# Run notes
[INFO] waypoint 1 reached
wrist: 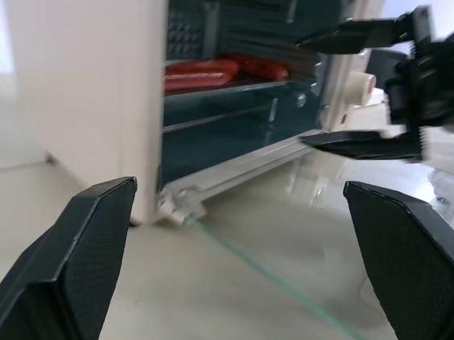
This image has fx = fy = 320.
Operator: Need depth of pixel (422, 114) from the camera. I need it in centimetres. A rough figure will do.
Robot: approx. 21 centimeters
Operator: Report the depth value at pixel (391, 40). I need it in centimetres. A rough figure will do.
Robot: approx. 24 centimeters
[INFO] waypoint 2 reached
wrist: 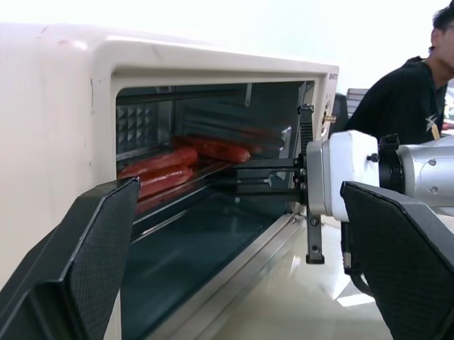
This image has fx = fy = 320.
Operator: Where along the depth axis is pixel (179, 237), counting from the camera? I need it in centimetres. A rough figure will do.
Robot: approx. 34 centimeters
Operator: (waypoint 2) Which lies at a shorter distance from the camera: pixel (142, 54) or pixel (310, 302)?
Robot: pixel (142, 54)
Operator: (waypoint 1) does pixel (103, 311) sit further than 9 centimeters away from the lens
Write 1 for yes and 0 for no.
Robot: 0
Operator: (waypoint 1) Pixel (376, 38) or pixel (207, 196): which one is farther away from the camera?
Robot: pixel (376, 38)
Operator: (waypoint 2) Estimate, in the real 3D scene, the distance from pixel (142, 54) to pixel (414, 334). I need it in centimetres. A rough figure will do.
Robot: approx. 11 centimeters
